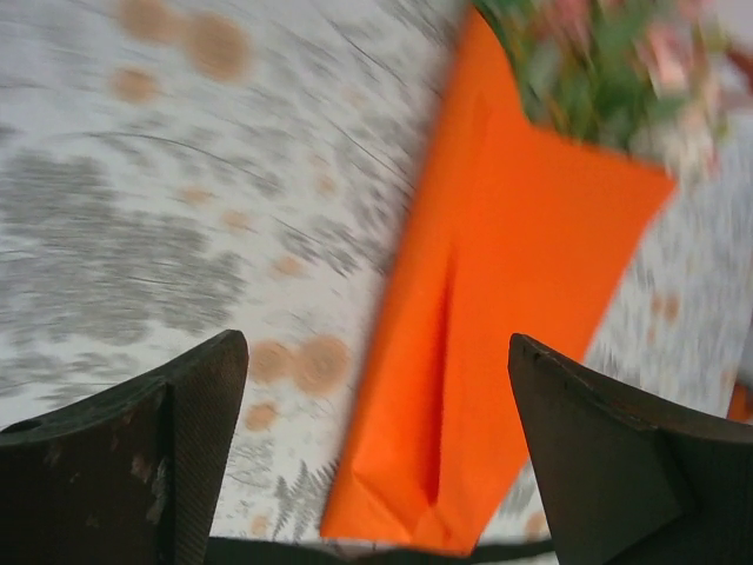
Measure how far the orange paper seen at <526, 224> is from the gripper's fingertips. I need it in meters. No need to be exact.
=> 0.28
